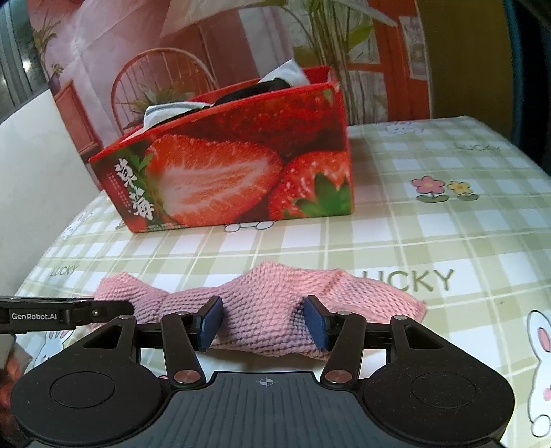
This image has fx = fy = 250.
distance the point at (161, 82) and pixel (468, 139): 29.2 in
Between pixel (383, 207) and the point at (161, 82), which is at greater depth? the point at (161, 82)
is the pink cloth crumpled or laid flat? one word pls Crumpled
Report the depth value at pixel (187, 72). 21.6 in
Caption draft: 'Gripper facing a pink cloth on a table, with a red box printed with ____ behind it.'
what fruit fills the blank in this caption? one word Strawberries
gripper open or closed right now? Open, fingers apart
